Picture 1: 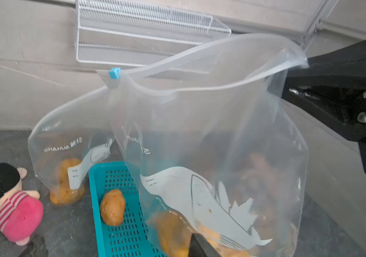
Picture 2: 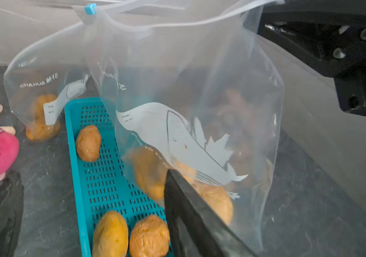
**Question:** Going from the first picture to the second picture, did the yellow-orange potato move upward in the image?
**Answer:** yes

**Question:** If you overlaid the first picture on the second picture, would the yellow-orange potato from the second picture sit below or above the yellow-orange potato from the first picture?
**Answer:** above

